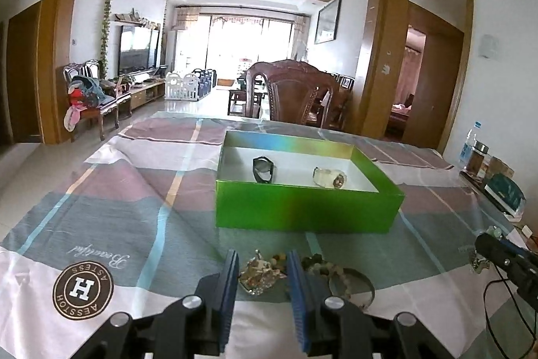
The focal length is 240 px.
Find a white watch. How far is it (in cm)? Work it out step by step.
Location: (330, 178)
Opposite edges: (312, 176), (346, 181)
Size in the image = sqrt((346 - 312)**2 + (181 - 176)**2) = 34 px
Real size ~ 6.6 cm
Distance = focal length * real size / size in the image = 240 * 6.6 / 34 = 46.6 cm
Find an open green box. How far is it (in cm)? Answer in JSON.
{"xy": [301, 215], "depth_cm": 32.0}
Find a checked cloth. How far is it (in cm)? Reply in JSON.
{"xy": [65, 221], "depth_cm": 27.0}
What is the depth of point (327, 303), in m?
0.075
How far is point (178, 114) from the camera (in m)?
0.776
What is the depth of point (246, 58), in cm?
513.9
